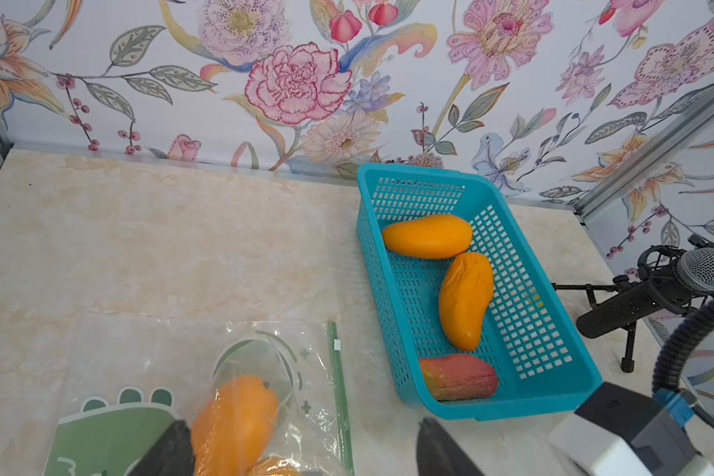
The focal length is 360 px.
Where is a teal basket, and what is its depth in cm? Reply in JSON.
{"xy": [536, 354], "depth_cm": 50.7}
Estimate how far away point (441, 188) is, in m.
0.604
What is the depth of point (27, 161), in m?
0.522
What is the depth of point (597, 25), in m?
0.530
